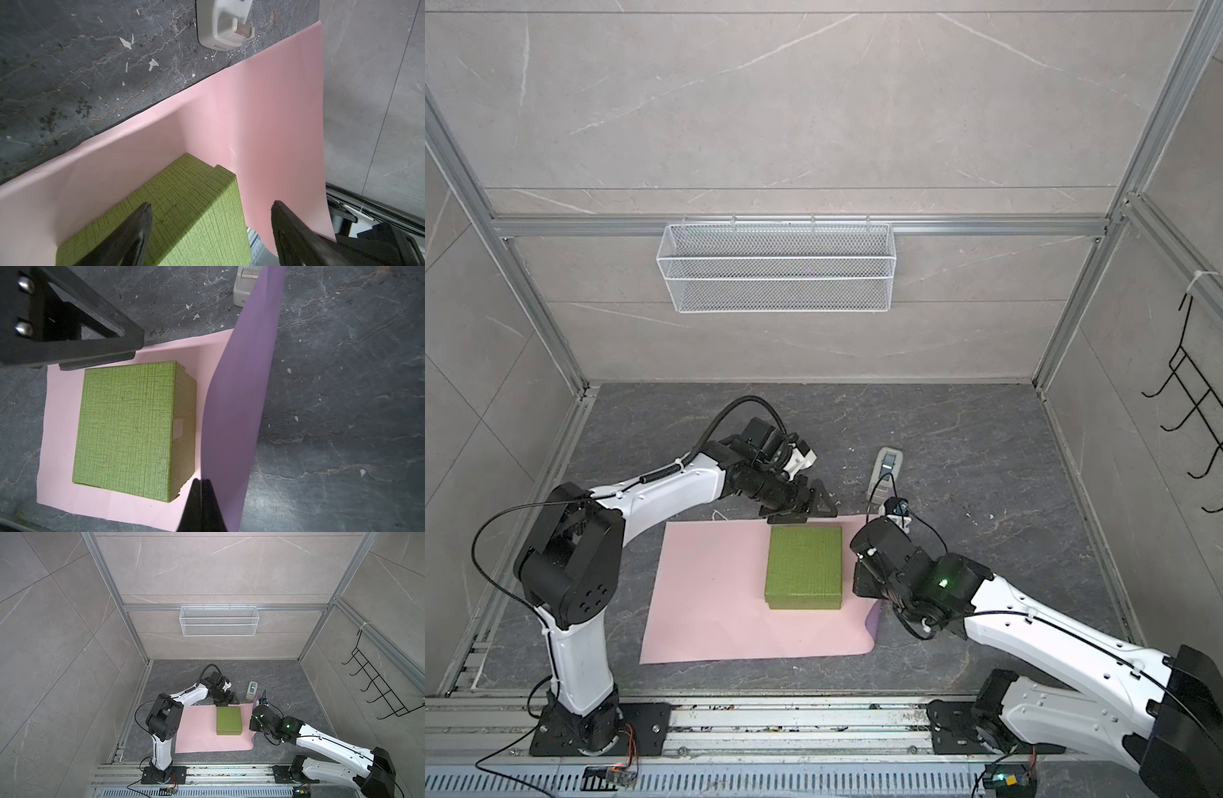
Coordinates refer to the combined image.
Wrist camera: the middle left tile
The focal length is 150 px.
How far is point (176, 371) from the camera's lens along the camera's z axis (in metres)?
0.155

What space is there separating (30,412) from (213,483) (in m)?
0.465

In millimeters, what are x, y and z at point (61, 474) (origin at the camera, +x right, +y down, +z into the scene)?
(-292, 136, 274)

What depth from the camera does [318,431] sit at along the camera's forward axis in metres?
0.185

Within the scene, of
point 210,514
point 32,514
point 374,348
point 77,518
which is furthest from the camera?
point 32,514

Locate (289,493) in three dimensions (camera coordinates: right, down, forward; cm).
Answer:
(9.0, 10.4, 18.5)

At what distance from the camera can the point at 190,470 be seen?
19.3cm

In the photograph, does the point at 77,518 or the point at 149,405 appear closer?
the point at 149,405

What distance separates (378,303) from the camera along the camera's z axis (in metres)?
0.186

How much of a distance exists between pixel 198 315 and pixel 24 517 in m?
0.511

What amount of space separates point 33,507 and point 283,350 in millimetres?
534

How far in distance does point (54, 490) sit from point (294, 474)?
41.9 centimetres

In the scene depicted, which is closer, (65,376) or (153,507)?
(153,507)

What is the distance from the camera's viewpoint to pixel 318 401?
188 millimetres

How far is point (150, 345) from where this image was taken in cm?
25.5

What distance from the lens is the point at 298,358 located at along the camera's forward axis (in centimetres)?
19.8

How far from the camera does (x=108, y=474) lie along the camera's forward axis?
15.9cm
